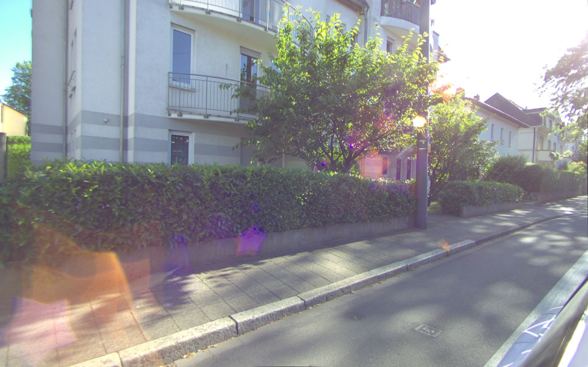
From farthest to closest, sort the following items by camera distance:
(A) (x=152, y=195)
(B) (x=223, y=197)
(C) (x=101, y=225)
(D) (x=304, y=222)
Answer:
1. (D) (x=304, y=222)
2. (B) (x=223, y=197)
3. (A) (x=152, y=195)
4. (C) (x=101, y=225)

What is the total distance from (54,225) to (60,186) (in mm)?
407

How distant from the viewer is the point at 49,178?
3255 millimetres

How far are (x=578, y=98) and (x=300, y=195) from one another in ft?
120

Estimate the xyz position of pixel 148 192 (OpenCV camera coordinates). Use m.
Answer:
(-1.77, 0.15, 3.81)

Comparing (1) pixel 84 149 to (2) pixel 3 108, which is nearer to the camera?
(1) pixel 84 149

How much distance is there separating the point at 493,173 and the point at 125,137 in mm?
21702

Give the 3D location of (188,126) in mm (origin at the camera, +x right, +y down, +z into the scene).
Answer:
(-2857, -1451, 8548)

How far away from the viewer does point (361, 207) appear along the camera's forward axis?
666 centimetres

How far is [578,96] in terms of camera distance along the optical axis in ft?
94.9

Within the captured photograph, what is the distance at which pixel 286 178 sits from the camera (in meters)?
5.19

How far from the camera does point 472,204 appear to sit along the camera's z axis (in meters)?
11.0

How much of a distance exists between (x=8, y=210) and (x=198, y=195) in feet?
6.51

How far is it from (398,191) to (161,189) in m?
5.55

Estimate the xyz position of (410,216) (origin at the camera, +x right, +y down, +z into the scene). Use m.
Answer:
(3.26, 0.96, 8.21)

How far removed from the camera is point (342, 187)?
20.0ft

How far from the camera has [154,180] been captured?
12.8 feet

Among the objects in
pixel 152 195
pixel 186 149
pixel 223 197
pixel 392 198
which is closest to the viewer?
pixel 152 195

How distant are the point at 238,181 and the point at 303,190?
1288 mm

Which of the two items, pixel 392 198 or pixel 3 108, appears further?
pixel 3 108

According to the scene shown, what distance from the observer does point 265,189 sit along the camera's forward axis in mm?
4935

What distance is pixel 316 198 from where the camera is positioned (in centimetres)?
569

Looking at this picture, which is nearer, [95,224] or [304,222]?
[95,224]
